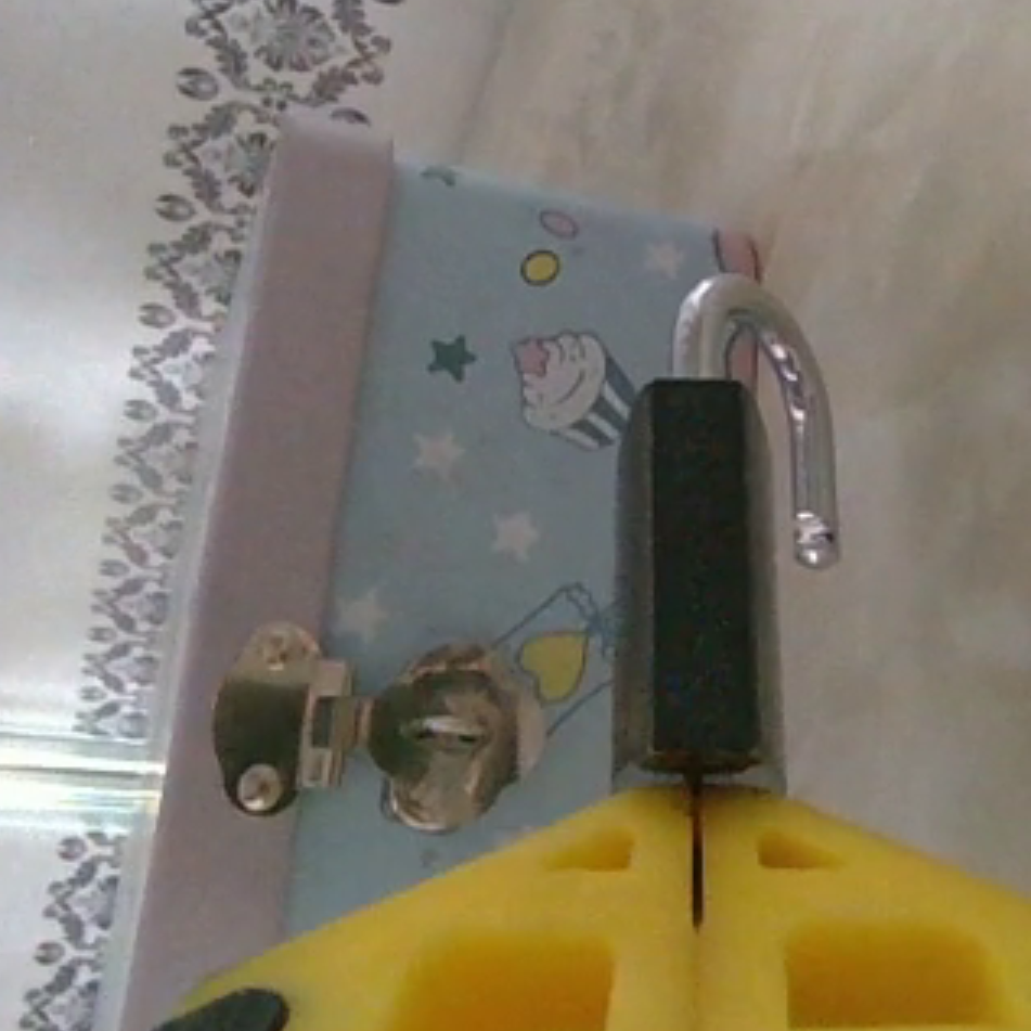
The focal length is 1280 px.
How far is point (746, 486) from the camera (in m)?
0.10
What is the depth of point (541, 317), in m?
0.17
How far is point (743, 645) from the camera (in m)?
0.09
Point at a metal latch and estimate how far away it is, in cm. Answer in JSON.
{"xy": [453, 733], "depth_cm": 15.4}
